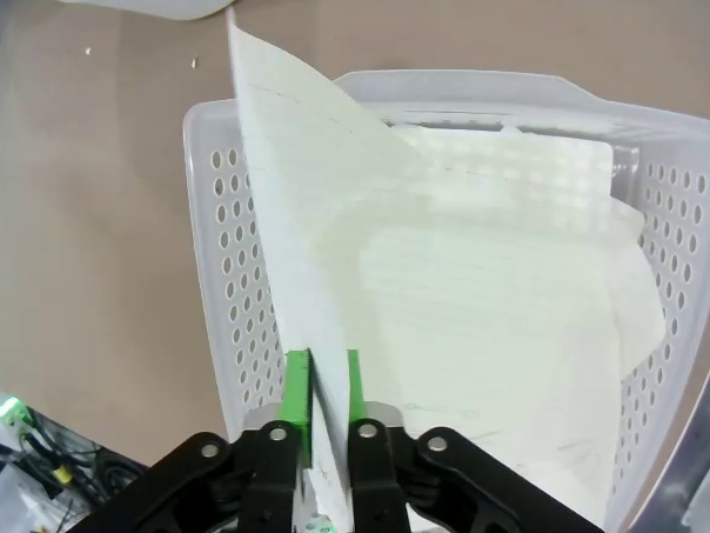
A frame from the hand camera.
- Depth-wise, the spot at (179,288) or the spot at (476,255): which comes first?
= spot at (476,255)
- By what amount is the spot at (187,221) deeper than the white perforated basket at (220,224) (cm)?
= 8.3
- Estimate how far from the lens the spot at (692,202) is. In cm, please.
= 13.0
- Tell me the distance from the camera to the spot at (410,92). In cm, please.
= 13.7
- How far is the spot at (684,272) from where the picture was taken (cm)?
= 13.8
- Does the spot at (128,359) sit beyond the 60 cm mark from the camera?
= no
